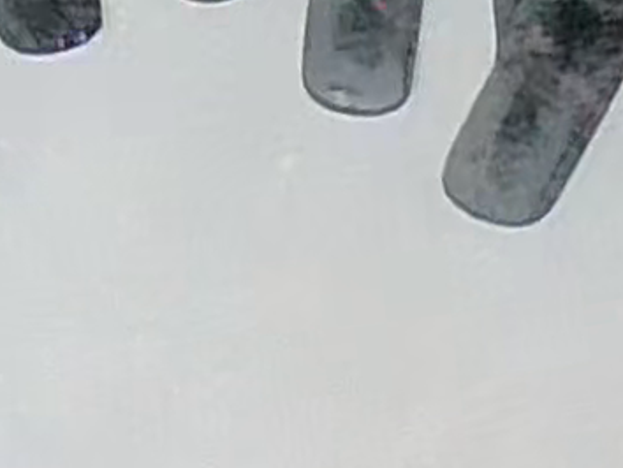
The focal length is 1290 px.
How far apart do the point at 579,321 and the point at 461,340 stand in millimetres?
61

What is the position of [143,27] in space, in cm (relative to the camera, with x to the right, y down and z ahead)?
(-9.6, -11.8, 74.1)

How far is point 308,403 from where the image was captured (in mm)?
601

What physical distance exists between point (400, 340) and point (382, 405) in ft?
0.13

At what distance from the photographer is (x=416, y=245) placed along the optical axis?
66.1 cm

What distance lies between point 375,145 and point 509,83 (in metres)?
0.09

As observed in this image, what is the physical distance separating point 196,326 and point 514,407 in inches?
6.23

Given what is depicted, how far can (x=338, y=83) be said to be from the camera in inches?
28.63

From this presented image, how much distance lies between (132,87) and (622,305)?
291mm

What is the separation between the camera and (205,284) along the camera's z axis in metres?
0.64

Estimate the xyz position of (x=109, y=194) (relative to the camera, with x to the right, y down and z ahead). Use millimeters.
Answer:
(-105, -21, 675)

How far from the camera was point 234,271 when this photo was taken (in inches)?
25.56

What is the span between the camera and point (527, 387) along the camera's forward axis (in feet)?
1.98

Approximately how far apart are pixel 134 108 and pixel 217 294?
0.13m

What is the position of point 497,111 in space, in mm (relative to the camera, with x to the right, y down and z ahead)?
(105, -69, 722)

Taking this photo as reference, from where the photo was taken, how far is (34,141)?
2.264 feet

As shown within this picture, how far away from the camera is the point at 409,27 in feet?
2.46

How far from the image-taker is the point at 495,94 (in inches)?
28.72
